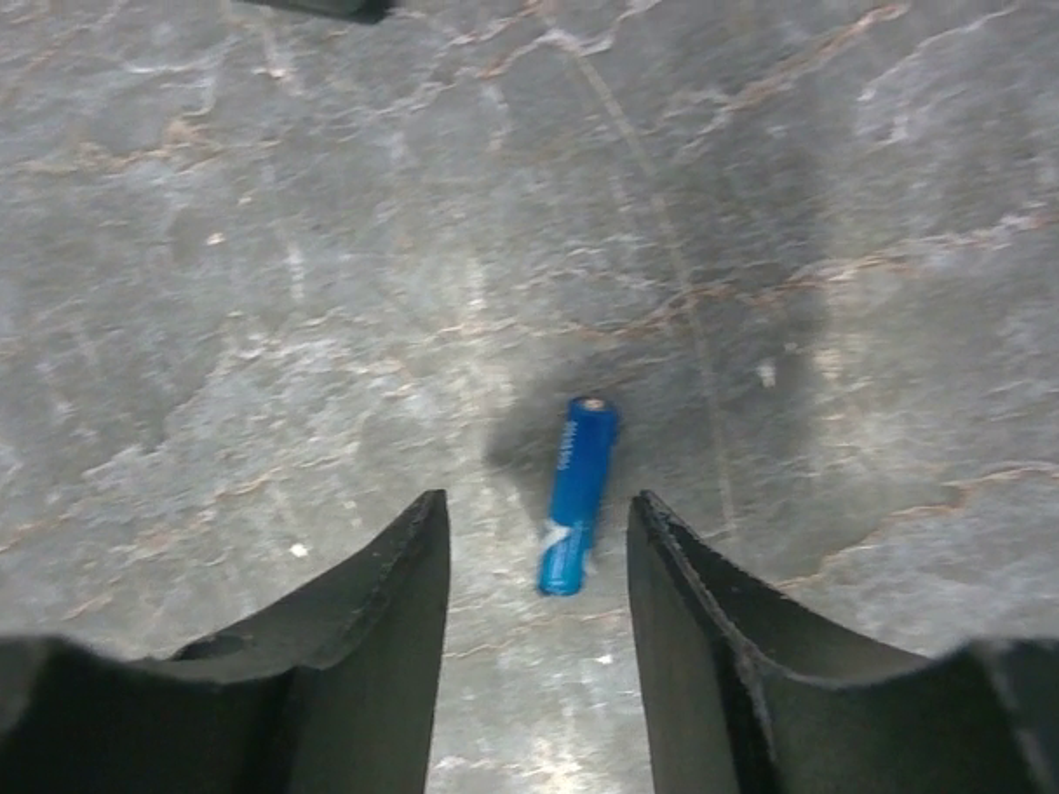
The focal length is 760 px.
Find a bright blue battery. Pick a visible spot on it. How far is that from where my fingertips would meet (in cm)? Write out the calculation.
Where the fingertips would meet: at (538, 505), depth ≈ 15.0 cm
Bright blue battery: at (577, 495), depth ≈ 15.8 cm
Ahead = object depth - fingertip depth = 15.8 - 15.0 = 0.8 cm
Right of the fingertips ≈ 0.8 cm
Down from the fingertips ≈ -0.1 cm
Distance = √(ahead² + right² + down²) = √(0.8² + 0.8² + (-0.1)²) = 1.1 cm
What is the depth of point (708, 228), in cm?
14.1
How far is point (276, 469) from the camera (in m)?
0.18
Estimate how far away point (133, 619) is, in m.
0.20
